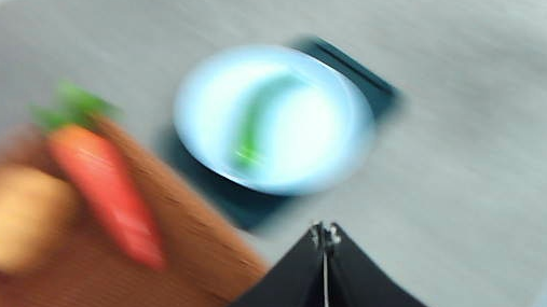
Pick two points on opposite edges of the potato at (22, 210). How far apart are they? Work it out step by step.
Actual size ≈ 9.2 cm
Edge pixels: (3, 272), (36, 169)
Size in pixels = sqrt((36 - 3)^2 + (272 - 169)^2) = 108 px
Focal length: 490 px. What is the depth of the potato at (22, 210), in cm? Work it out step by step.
Depth = focal length * actual size / size in pixels = 490 * 9.2 / 108 = 41.7 cm
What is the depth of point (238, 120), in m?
0.582
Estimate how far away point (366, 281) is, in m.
0.096
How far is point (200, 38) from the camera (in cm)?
67.2
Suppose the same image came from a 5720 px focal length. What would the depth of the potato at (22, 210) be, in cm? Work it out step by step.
Depth = focal length * actual size / size in pixels = 5720 * 9.2 / 108 = 487.3 cm
